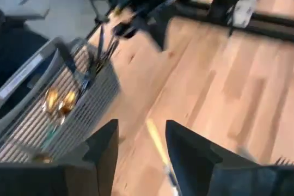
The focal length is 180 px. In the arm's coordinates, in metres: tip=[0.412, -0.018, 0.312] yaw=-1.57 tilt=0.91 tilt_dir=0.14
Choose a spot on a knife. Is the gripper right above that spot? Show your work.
Knife: pixel (157, 142)
Where the gripper would land: (156, 179)
Error right in the picture ~ 0.008 m
Error up in the picture ~ 0.079 m
Picture right, in the arm's axes = (cos(yaw), sin(yaw)) = (cos(-1.57), sin(-1.57)) = (0.001, -1.000)
Picture up, in the arm's axes = (-sin(yaw), cos(yaw)) = (1.000, 0.001)
Move = error right * picture right + error up * picture up = 0.008 * (0.001, -1.000) + 0.079 * (1.000, 0.001) = (0.079, -0.008) m
Target = tip + move = (0.412, -0.018) + (0.079, -0.008) = (0.491, -0.026) m
Distance to move = sqrt(0.079**2 + (-0.008)**2) = 0.079 m
Lined up (within 0.02 m)? 0.079 >= 0.02, so no
